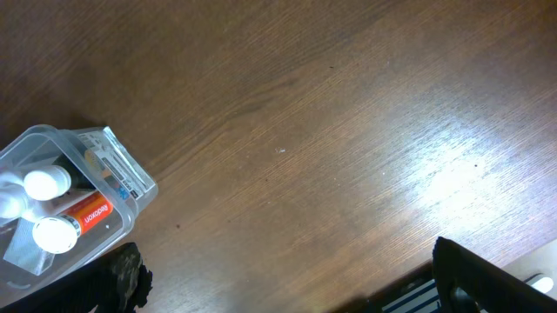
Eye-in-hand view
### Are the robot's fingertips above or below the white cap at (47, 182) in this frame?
Below.

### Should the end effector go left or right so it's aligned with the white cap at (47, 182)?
Left.

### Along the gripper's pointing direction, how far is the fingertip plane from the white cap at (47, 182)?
Roughly 14.6 cm.

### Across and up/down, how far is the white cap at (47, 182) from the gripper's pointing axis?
Left: 20.7 cm, then down: 5.5 cm.

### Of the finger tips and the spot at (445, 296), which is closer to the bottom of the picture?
The spot at (445, 296).

